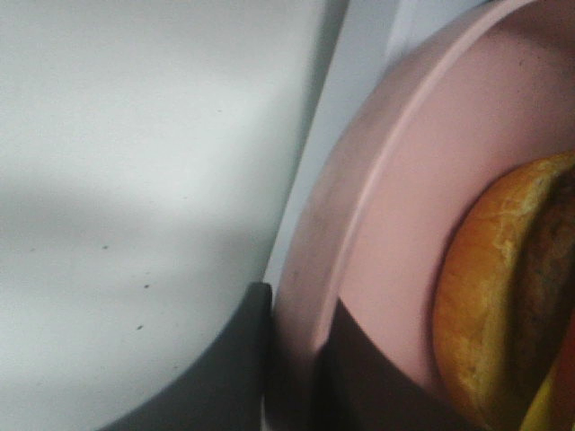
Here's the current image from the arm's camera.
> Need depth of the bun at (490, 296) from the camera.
The depth is 0.142 m.
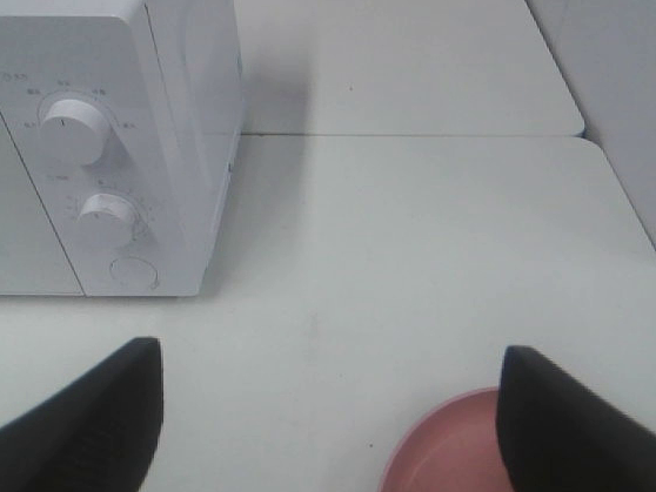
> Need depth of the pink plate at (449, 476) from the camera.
The depth is 0.387 m.
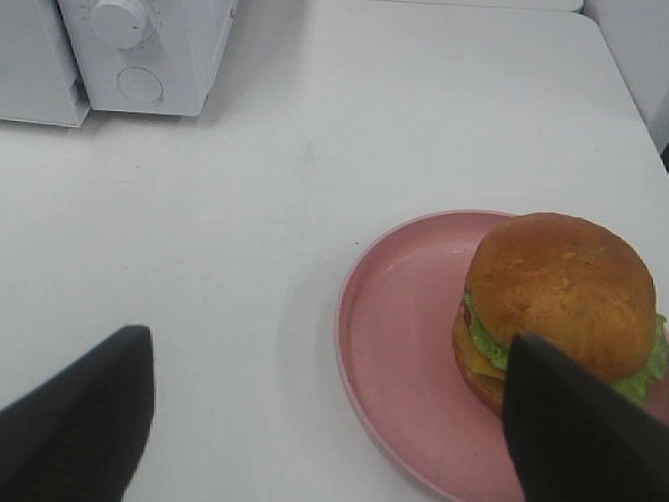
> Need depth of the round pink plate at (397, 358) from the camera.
The depth is 0.391 m.
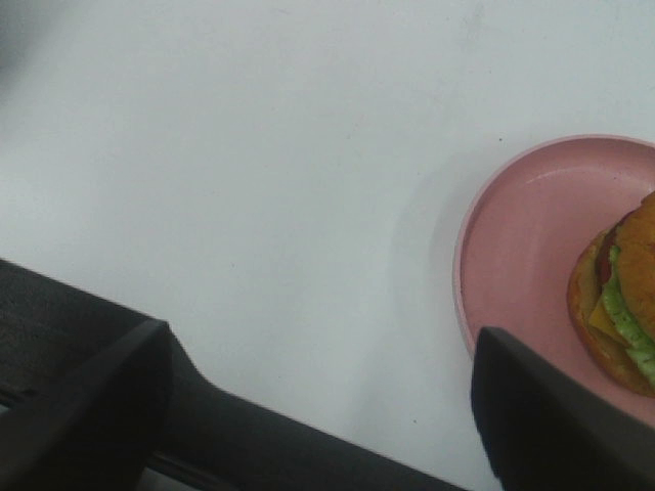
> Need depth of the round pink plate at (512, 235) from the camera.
The depth is 0.339 m.
